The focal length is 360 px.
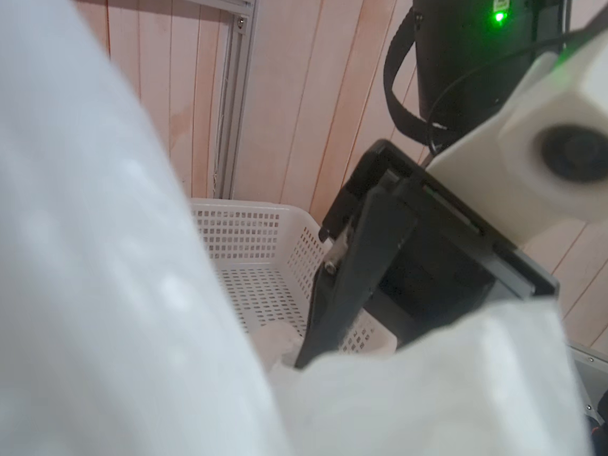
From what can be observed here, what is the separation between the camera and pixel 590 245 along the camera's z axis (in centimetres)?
64.1

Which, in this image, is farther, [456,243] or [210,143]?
[210,143]

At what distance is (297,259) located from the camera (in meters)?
0.637

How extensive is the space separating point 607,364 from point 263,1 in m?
0.938

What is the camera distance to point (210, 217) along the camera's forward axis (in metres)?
0.588

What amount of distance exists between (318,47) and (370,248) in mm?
640

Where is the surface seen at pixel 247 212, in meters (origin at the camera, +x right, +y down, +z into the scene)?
(-0.092, -0.022, 0.616)

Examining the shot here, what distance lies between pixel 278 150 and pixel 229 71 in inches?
6.44

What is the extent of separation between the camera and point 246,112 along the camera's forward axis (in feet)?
2.534

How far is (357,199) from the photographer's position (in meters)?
0.166

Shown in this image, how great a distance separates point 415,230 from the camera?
5.39 inches

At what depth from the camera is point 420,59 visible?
0.180 meters

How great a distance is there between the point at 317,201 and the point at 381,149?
636 millimetres

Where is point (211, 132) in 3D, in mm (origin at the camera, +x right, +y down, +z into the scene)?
(-183, -176, 753)

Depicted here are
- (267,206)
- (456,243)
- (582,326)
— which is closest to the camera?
(456,243)

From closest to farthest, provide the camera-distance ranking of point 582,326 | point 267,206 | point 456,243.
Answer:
point 456,243
point 267,206
point 582,326

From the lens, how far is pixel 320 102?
72.1 cm

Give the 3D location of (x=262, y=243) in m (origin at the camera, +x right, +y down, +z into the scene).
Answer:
(-0.072, 0.029, 0.647)

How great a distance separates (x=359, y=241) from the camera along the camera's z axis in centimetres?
13.6

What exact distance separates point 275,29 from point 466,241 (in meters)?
0.675

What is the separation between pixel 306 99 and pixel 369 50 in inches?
5.66

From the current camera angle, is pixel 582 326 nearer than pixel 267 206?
No
